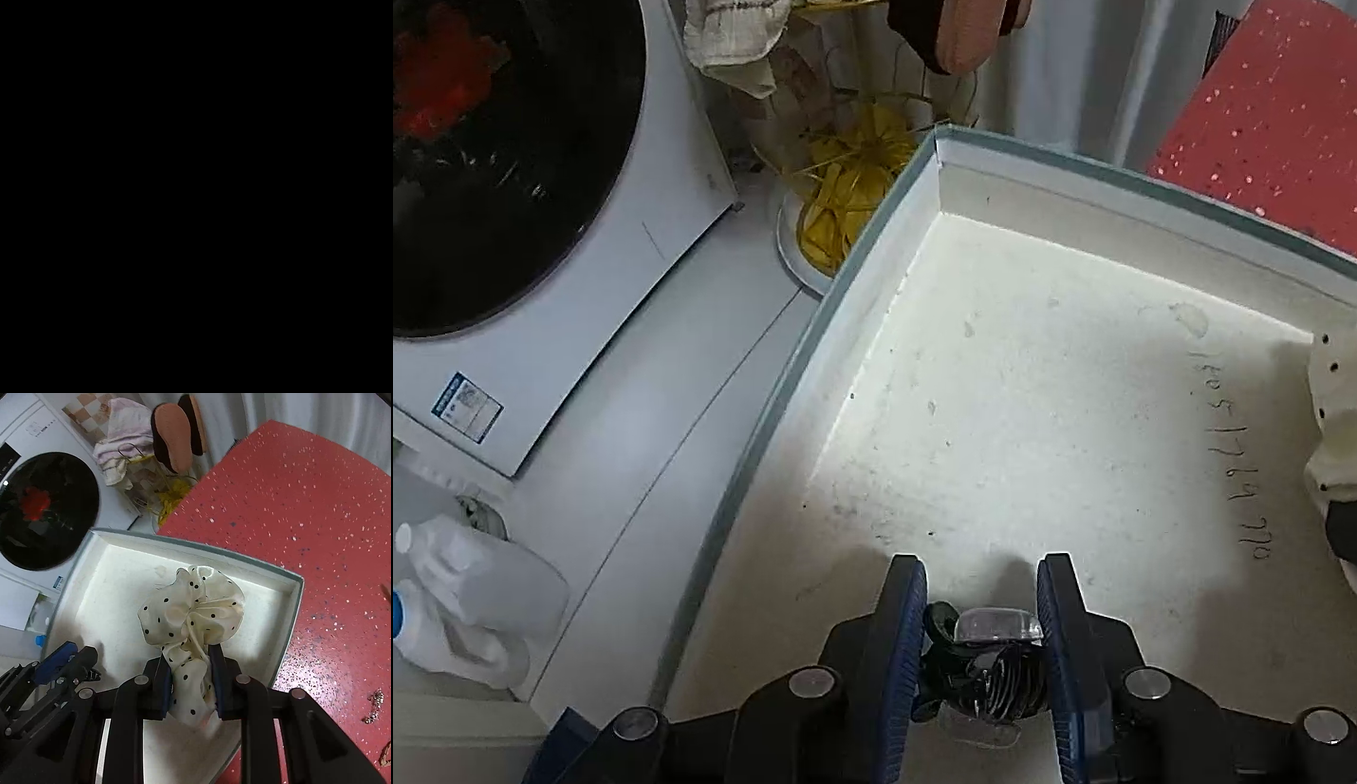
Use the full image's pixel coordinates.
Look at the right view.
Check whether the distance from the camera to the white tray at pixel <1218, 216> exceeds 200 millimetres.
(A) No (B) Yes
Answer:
(A) No
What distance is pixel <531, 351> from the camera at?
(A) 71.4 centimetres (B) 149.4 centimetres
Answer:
(A) 71.4 centimetres
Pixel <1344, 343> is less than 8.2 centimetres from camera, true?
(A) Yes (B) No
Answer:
(B) No
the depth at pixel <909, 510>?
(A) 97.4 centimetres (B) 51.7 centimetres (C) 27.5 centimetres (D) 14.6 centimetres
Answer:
(D) 14.6 centimetres
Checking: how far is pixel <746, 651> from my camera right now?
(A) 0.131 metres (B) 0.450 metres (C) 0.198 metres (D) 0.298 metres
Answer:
(A) 0.131 metres
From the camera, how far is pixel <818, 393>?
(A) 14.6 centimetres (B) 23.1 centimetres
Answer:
(A) 14.6 centimetres
